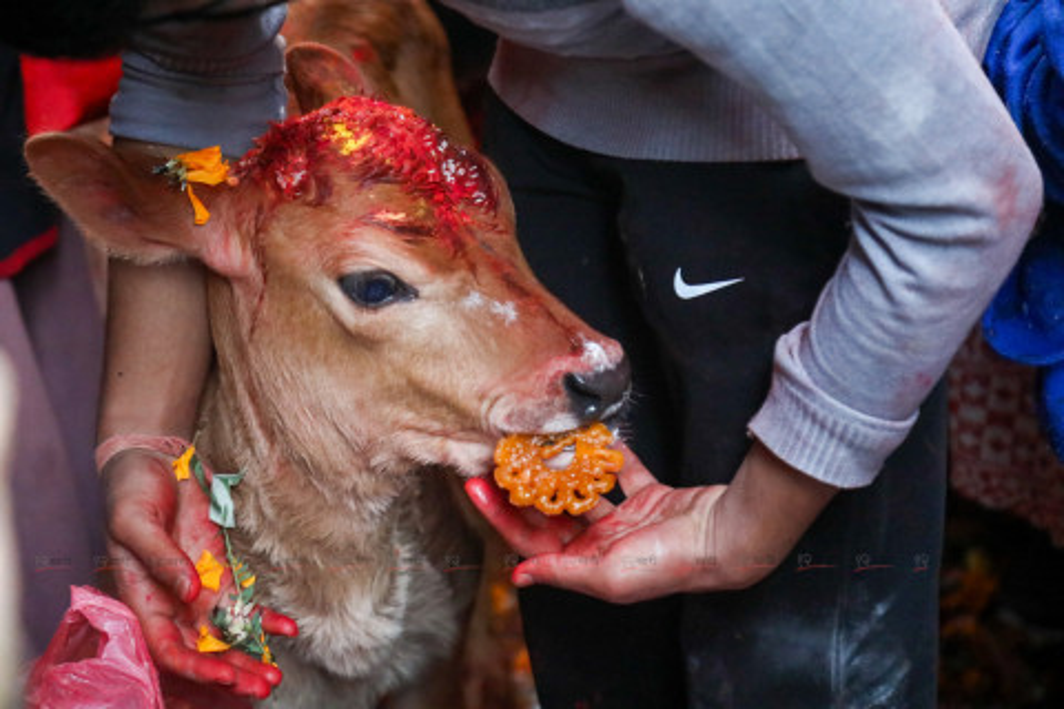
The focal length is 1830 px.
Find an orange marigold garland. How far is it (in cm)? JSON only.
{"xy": [211, 570], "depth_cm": 120.4}
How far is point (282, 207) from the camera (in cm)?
118.1
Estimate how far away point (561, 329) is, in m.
1.125
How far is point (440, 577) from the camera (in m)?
1.358
